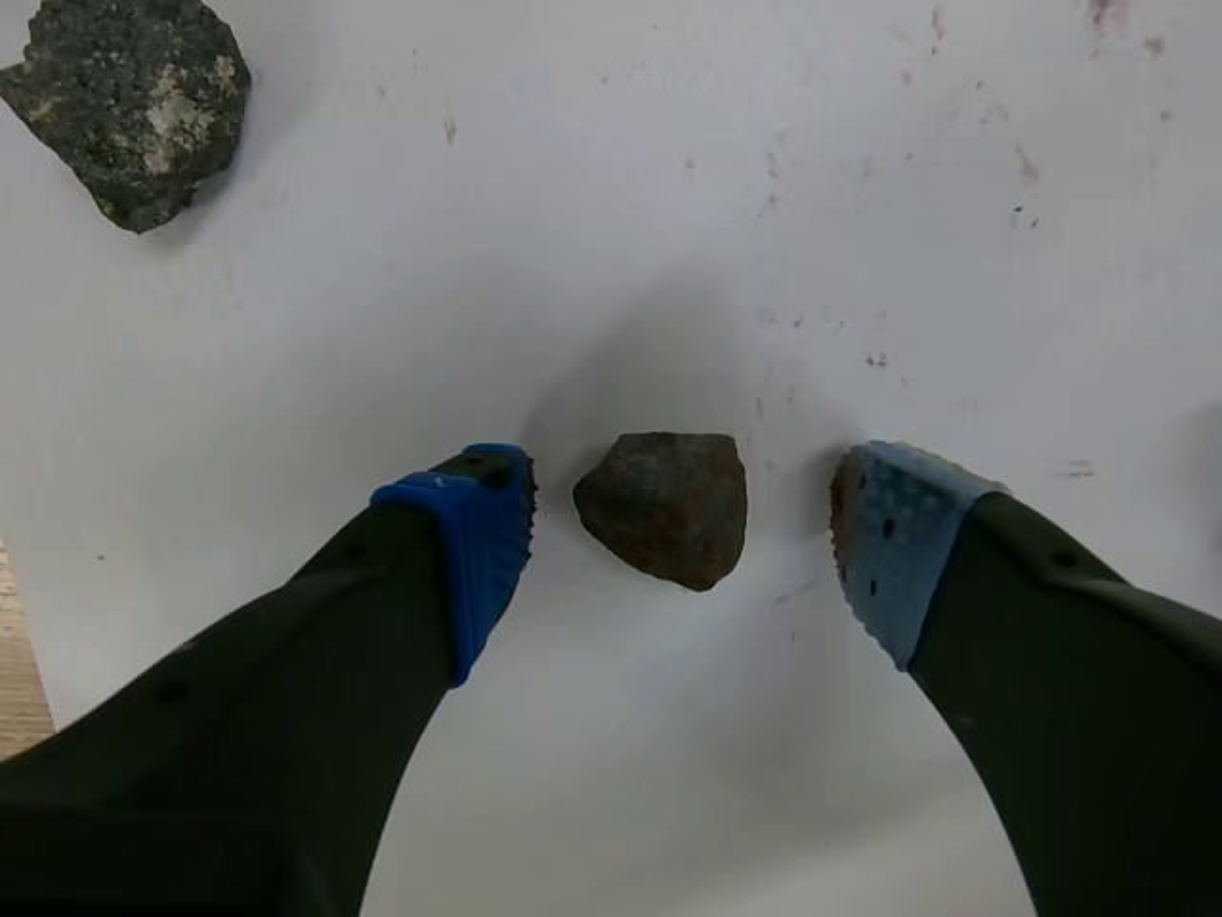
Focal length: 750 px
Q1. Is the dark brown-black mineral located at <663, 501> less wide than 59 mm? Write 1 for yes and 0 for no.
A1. 1

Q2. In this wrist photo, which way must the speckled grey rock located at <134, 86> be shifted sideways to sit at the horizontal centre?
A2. Right.

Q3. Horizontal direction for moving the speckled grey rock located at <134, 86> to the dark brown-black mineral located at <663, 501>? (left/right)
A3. Right.

